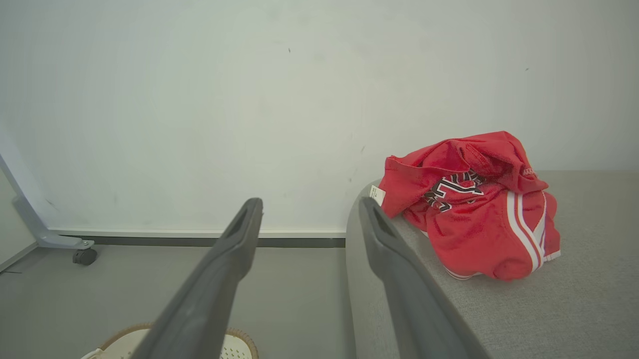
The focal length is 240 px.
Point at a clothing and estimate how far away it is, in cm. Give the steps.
Location: (465, 187)
Edges: (458, 139), (480, 273)
Size in the image = √((480 - 458)² + (273 - 139)²) = 136 px
True size ≈ 15.6 cm
Depth = focal length · true size / size in the image = 240 · 15.6 / 136 = 27.5 cm
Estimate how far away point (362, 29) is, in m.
0.528
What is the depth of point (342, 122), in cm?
62.7
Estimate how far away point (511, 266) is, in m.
0.240
